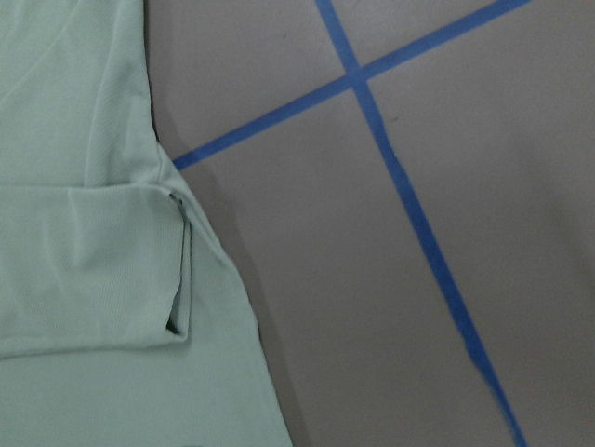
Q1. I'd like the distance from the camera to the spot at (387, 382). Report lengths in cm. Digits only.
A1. 26.4

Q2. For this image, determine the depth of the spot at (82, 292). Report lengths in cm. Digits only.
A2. 32.0

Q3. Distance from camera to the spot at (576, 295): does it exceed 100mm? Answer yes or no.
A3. yes

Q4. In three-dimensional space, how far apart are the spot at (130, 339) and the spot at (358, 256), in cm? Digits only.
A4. 17.0

